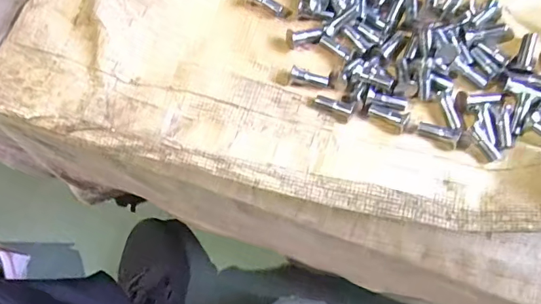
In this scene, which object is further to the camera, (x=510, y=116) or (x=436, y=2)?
(x=436, y=2)

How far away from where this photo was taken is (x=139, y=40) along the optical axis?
42.5cm

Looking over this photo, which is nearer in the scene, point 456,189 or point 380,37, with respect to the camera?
point 456,189

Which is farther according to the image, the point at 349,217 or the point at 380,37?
the point at 380,37

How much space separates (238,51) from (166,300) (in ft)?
1.072

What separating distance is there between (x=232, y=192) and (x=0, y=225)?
0.630m

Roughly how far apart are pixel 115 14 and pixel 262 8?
137mm

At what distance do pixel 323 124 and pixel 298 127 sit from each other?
0.022 meters

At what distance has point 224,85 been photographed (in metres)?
0.413

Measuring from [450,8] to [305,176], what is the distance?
0.718 feet

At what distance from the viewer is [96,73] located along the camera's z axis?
1.330 ft

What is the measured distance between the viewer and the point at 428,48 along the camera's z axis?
414 mm

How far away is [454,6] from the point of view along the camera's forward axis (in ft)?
1.448

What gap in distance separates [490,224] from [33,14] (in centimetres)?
42.7

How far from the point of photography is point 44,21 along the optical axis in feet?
1.389

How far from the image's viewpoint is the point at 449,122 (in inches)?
15.95

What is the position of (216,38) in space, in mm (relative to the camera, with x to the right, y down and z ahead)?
(-51, -108, 445)

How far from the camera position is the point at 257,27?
1.484 ft

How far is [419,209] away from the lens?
0.365 metres

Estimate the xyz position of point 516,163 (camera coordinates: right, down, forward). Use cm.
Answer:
(19.9, 0.9, 37.9)

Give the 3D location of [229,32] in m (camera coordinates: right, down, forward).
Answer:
(-0.039, -0.115, 0.449)
